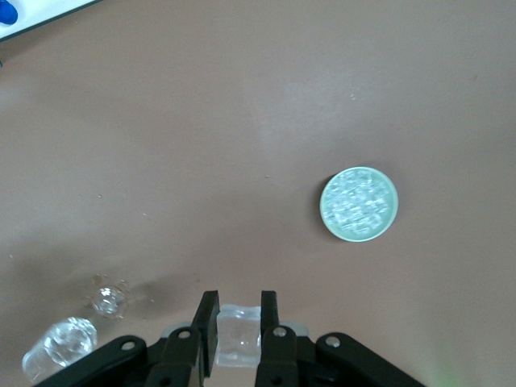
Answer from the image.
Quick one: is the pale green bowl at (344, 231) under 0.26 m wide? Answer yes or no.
Yes.

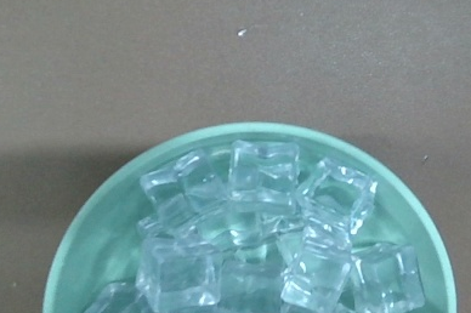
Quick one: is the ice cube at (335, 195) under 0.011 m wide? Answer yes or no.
No.

